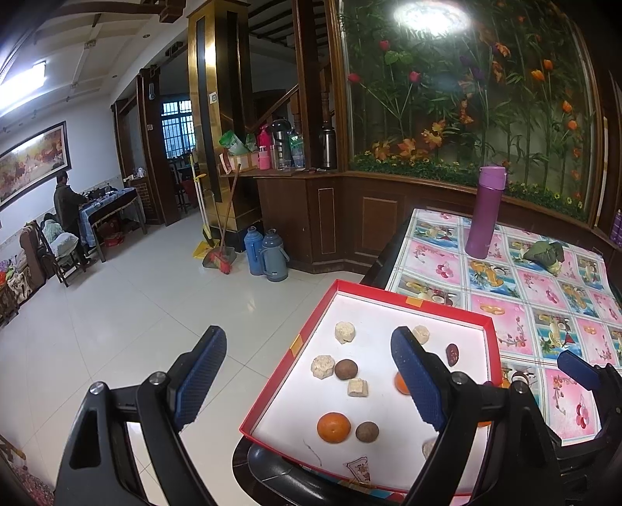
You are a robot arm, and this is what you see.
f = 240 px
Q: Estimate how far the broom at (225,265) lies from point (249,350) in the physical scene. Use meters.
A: 0.884 meters
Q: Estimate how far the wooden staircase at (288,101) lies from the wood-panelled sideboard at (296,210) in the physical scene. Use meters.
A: 0.973 meters
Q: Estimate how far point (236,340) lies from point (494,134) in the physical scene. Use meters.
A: 1.943 meters
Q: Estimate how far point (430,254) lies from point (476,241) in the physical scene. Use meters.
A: 0.127 meters
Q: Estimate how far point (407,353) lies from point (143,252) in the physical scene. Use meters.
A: 3.084 meters
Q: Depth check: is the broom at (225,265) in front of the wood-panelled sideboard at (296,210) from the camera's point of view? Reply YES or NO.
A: NO
